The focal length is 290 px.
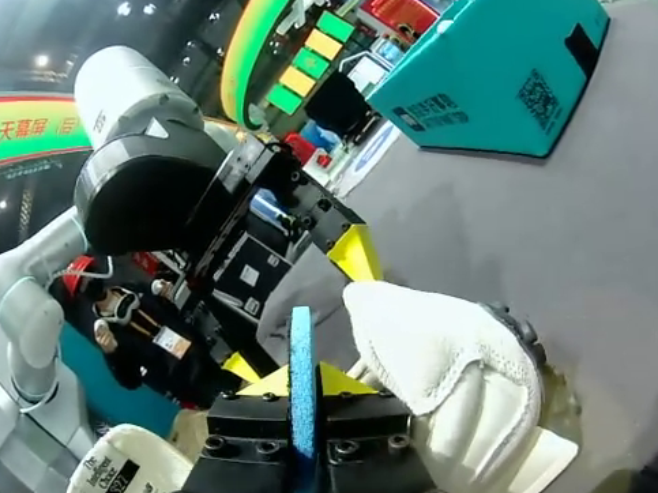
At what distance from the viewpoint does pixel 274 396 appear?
3.31 inches

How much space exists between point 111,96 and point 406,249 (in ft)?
1.15

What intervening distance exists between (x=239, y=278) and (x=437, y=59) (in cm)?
229.5

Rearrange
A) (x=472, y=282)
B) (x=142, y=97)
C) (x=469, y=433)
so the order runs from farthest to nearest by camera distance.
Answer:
(x=472, y=282), (x=142, y=97), (x=469, y=433)

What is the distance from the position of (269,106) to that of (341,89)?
2.37m

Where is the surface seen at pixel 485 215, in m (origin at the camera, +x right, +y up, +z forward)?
(0.148, 0.030, 0.243)

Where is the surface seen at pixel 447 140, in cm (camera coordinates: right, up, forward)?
(17.4, 15.4, 37.7)

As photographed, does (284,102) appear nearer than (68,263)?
No

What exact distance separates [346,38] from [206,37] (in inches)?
137.23

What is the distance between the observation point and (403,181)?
509 millimetres

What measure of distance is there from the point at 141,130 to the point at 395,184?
45.6 centimetres

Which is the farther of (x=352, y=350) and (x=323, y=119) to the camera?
(x=323, y=119)

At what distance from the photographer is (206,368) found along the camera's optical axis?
124.2 centimetres

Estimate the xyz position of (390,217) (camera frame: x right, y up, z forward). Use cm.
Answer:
(10.0, 4.8, 46.3)

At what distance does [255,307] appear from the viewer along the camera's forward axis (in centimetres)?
218.8

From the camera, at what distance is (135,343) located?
110.8 cm

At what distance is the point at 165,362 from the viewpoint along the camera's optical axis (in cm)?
115.2

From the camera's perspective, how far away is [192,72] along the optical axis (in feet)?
19.02

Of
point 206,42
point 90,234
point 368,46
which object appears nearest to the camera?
point 90,234

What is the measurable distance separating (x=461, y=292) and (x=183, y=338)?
1.38 metres

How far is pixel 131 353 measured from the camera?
1083 mm

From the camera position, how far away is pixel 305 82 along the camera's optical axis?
254.21 inches

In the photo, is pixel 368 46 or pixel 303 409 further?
pixel 368 46
